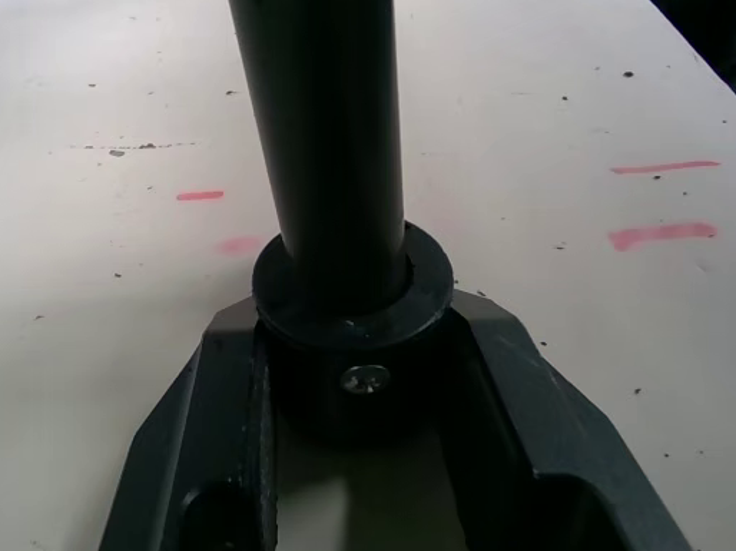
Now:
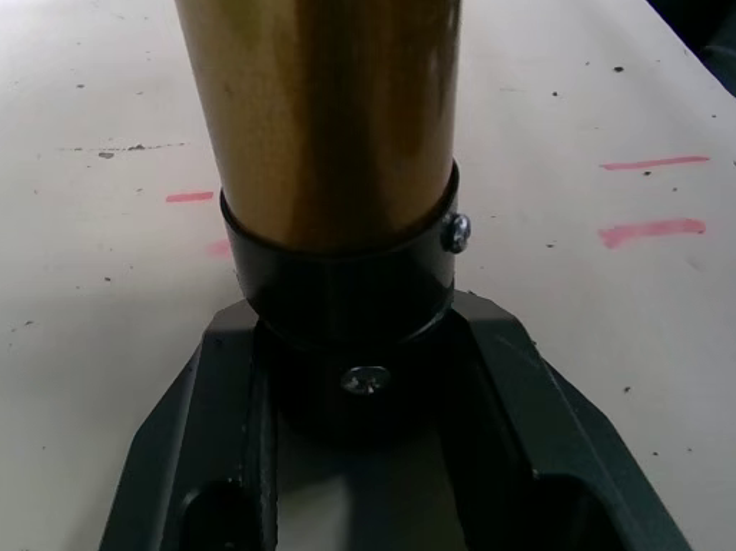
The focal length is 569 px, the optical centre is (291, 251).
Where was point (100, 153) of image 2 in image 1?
[111, 151]
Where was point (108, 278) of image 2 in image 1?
[118, 274]
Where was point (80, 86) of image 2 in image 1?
[92, 85]
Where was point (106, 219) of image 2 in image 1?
[116, 216]
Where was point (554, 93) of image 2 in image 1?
[564, 97]
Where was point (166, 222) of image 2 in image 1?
[176, 220]
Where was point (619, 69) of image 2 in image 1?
[628, 74]
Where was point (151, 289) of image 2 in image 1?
[159, 286]
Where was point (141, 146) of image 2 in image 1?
[151, 145]
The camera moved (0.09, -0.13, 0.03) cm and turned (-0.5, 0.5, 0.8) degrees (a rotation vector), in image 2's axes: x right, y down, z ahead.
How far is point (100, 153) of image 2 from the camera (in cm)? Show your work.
Same point in image 1: (111, 151)
Lens distortion: small
Without the rotation = (111, 151) rotated by (0.5, -0.5, -0.8) degrees = (104, 148)
Parallax in y = 148 - 153 = -5 px, too small to triangulate
Depth ≈ 14.1 cm
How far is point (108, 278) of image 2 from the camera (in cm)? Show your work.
Same point in image 1: (118, 274)
Lens distortion: small
Without the rotation = (118, 274) rotated by (0.5, -0.5, -0.8) degrees = (113, 272)
Parallax in y = 272 - 278 = -6 px, too small to triangulate
Depth ≈ 11.5 cm
